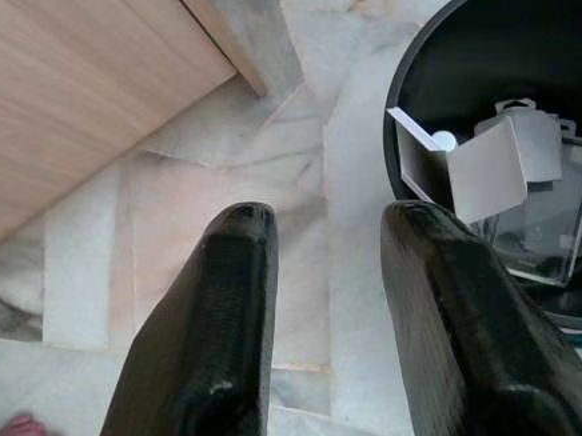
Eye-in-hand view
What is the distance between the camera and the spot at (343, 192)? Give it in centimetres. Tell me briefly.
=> 74.3cm from the camera.
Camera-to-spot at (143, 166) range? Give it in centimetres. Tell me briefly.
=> Around 81.9cm.
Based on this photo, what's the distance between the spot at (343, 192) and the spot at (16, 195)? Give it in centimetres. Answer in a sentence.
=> I'd say 42.7cm.
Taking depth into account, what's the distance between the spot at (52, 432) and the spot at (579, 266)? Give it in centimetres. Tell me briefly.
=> approx 74.6cm
